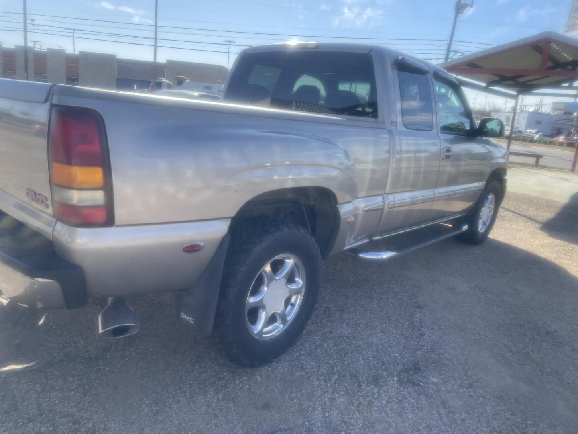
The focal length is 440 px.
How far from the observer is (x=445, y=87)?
4.32m

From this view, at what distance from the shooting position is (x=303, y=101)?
11.7ft

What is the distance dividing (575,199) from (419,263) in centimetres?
684

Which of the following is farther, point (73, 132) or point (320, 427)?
point (320, 427)

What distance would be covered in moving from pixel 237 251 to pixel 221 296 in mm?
245

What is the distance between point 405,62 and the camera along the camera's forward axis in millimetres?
3512

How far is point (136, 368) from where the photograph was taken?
8.23ft

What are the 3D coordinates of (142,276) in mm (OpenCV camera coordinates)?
(-671, 271, 2023)

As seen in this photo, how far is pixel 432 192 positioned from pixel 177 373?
105 inches

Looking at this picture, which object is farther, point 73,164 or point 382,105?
point 382,105

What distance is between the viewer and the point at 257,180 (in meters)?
2.28

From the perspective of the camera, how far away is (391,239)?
5.52m

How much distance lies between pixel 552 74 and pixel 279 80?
849cm

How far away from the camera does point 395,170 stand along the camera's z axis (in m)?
3.37

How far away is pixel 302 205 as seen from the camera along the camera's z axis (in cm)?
303

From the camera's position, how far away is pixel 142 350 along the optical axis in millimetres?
2689

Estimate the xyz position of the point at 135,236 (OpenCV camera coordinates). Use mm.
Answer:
(-667, 83, 1917)

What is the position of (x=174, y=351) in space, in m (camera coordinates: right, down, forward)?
(-0.70, 0.82, 2.71)

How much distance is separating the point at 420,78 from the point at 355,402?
8.93ft

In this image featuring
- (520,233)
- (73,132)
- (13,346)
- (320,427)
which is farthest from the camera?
(520,233)

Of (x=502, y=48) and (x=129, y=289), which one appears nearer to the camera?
(x=129, y=289)

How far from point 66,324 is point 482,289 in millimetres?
3555

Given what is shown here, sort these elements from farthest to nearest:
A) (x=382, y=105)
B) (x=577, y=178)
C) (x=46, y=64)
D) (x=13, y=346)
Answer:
(x=46, y=64)
(x=577, y=178)
(x=382, y=105)
(x=13, y=346)
